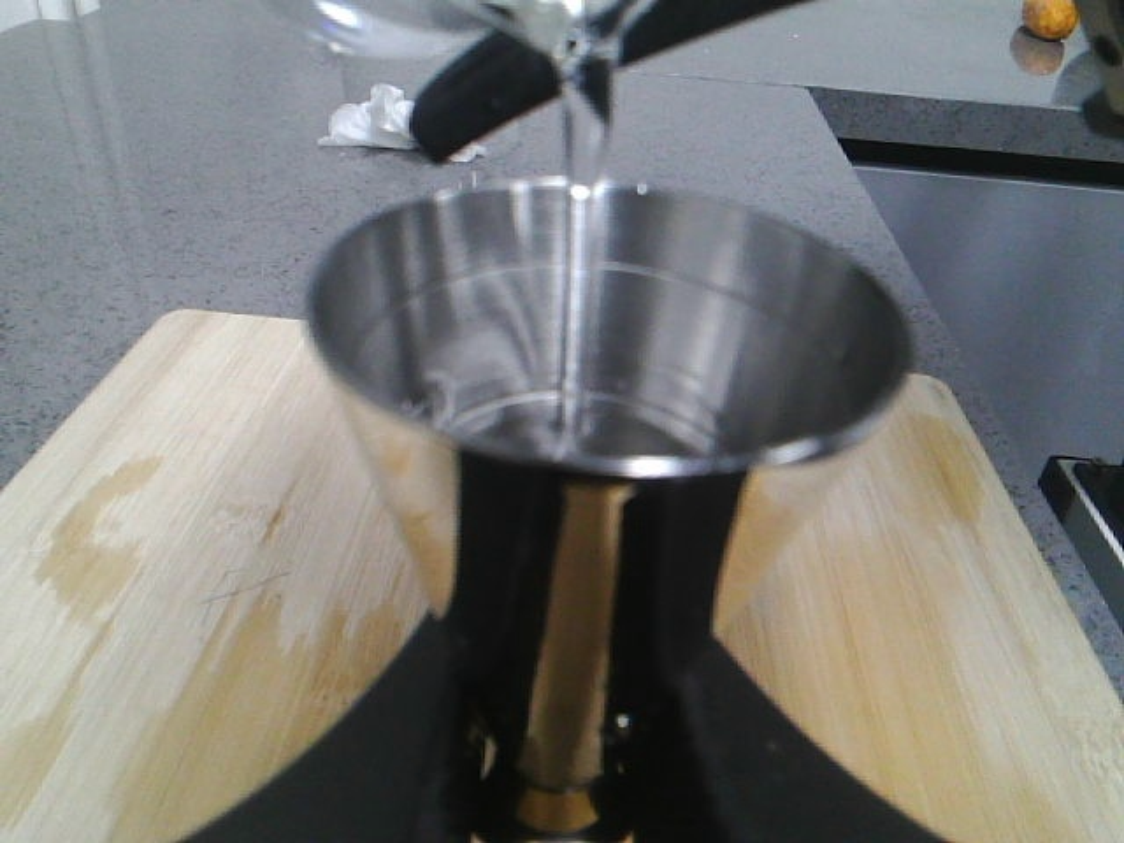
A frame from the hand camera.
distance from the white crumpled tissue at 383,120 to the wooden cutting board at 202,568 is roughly 34.3 cm
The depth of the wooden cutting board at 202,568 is 21.0 cm.
